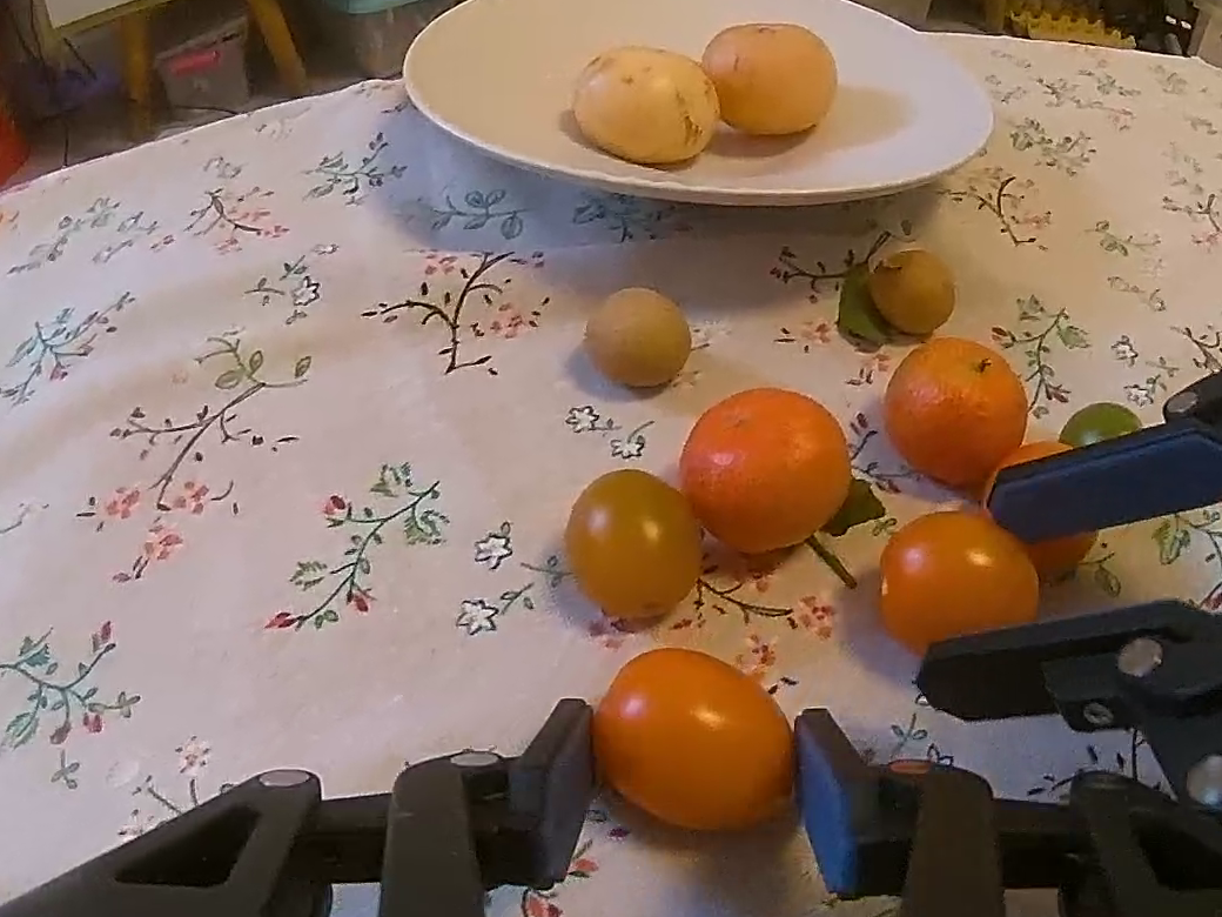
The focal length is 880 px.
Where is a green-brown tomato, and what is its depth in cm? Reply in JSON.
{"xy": [632, 539], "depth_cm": 17.9}
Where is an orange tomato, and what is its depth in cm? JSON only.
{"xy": [693, 740], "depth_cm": 14.4}
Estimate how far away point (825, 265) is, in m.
0.270
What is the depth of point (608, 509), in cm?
18.0
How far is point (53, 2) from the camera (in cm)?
68.5
